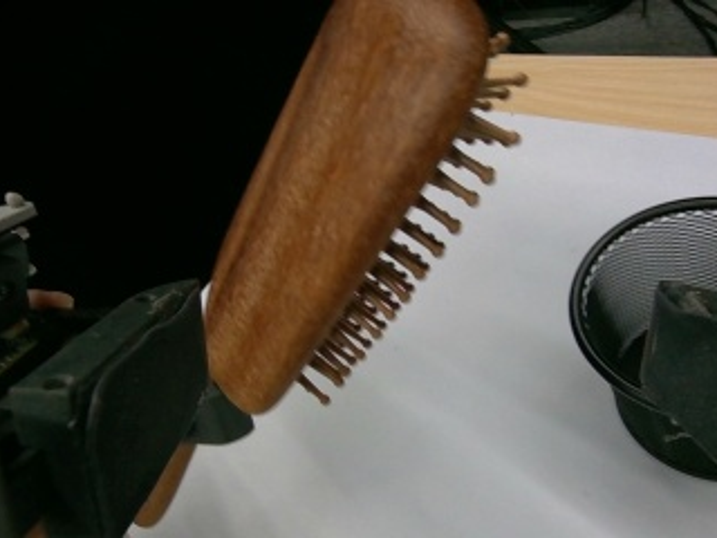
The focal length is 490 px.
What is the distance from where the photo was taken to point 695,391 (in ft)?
0.252

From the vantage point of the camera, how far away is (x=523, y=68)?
0.486m

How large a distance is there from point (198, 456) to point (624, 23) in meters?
1.533

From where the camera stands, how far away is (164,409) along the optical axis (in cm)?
7.7

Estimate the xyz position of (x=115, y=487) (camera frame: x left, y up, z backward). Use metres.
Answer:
(0.032, -0.028, -0.065)

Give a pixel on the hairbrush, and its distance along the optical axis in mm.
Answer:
[343,191], 109 mm

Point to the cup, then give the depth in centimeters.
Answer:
[713,270], 20.3 centimeters

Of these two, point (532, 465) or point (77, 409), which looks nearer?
point (77, 409)

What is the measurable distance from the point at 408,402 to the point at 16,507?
28.0 cm

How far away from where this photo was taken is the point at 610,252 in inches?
7.85

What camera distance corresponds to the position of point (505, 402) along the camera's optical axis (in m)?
0.284

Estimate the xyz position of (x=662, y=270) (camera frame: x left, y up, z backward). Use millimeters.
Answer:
(-137, 0, -212)

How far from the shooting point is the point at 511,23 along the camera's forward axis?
1.533m

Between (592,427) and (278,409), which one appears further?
(278,409)

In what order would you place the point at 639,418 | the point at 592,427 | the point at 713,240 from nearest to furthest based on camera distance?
the point at 713,240 → the point at 639,418 → the point at 592,427

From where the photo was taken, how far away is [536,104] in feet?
1.470

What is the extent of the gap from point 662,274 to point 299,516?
0.257 m

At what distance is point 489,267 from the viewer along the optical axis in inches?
13.54

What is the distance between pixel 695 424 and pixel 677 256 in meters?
0.156
